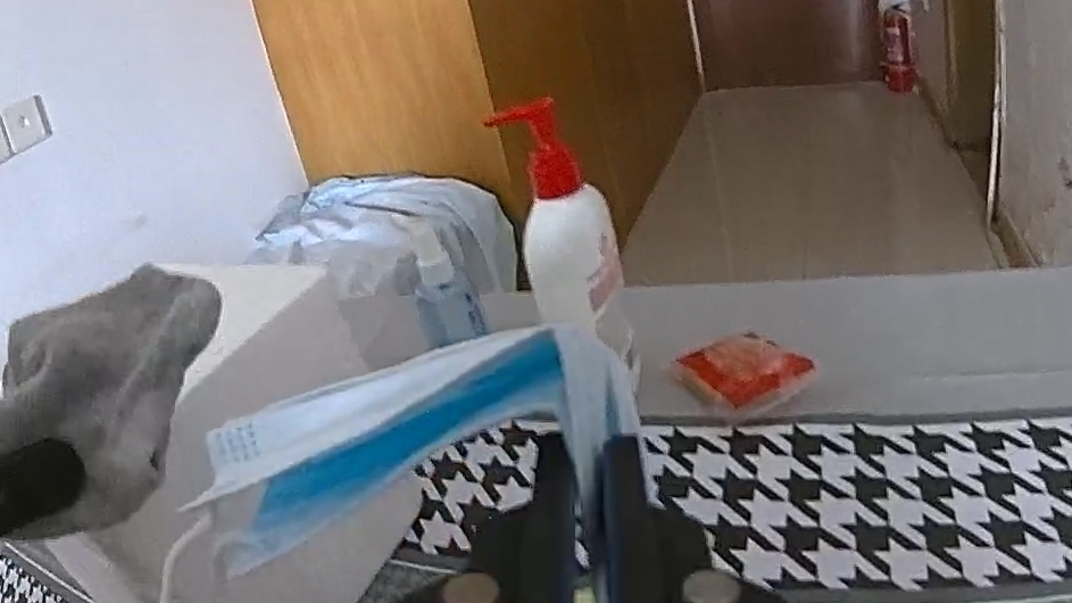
How far is the red snack packet located at (x=739, y=374) from the fire extinguisher located at (x=897, y=31) (m)? Use a full sentence.
The distance separating the red snack packet located at (x=739, y=374) and the fire extinguisher located at (x=897, y=31) is roughly 3.4 meters.
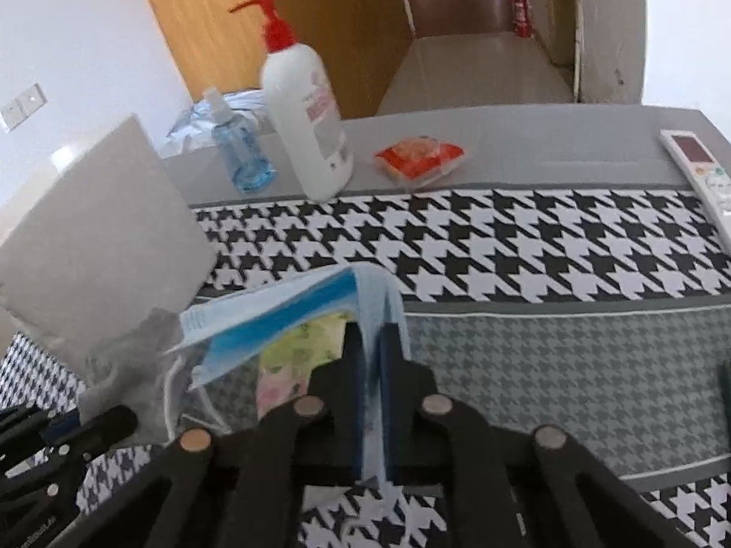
How far is the red snack packet located at (x=415, y=160) from the fire extinguisher located at (x=521, y=3) (m)? Use a full sentence.
The distance separating the red snack packet located at (x=415, y=160) and the fire extinguisher located at (x=521, y=3) is roughly 3.4 meters.
